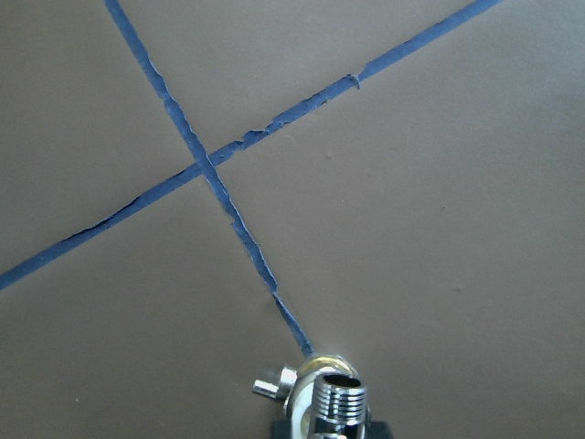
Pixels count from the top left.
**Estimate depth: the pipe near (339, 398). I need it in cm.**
~15.0 centimetres.

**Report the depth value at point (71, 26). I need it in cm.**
~33.1 centimetres.

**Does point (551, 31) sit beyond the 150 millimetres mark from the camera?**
Yes.

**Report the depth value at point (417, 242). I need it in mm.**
~293 millimetres.

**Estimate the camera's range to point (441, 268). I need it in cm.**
~29.0 centimetres.

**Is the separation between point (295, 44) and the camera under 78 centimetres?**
Yes.

